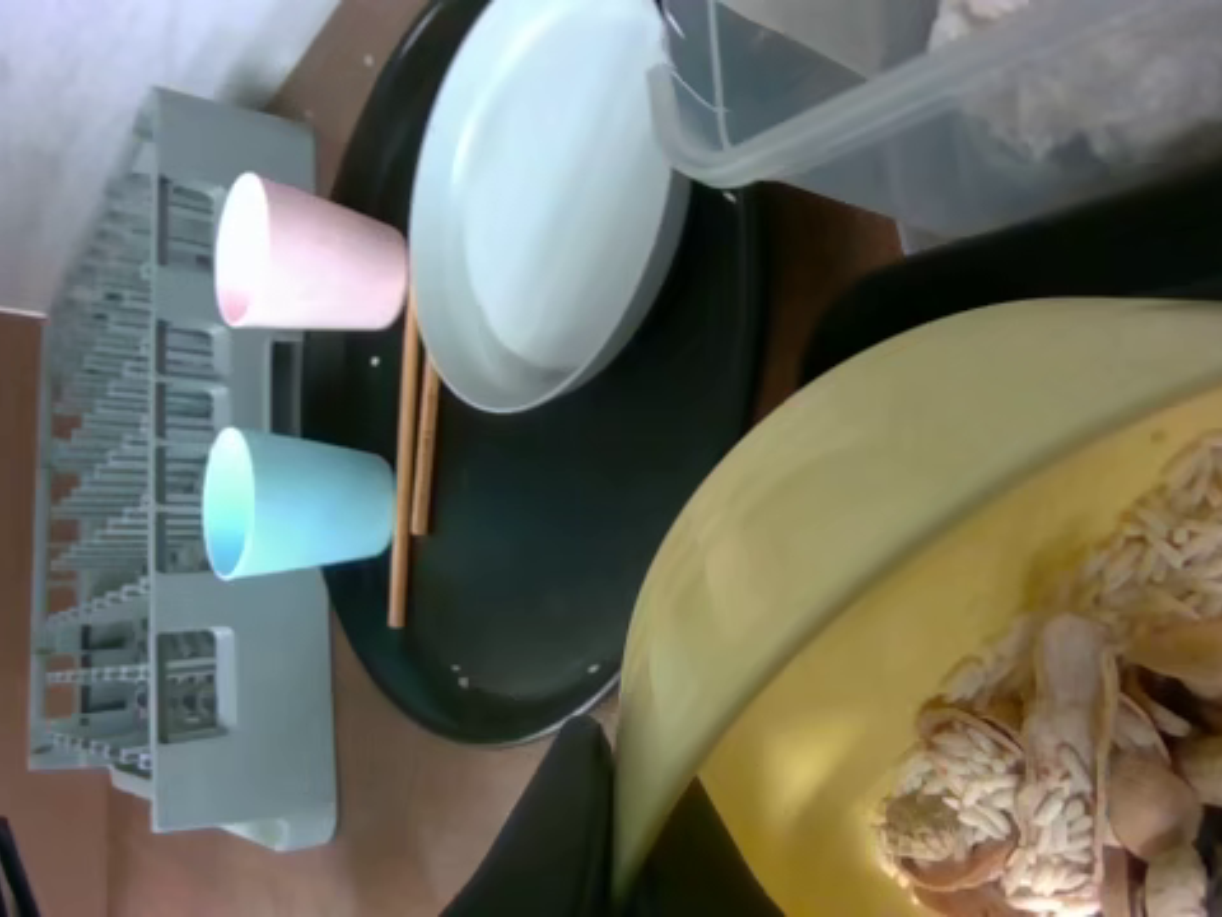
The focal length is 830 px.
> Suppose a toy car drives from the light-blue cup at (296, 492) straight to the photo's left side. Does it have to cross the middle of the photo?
No.
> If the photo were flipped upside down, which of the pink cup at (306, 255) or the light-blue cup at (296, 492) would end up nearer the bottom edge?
The pink cup.
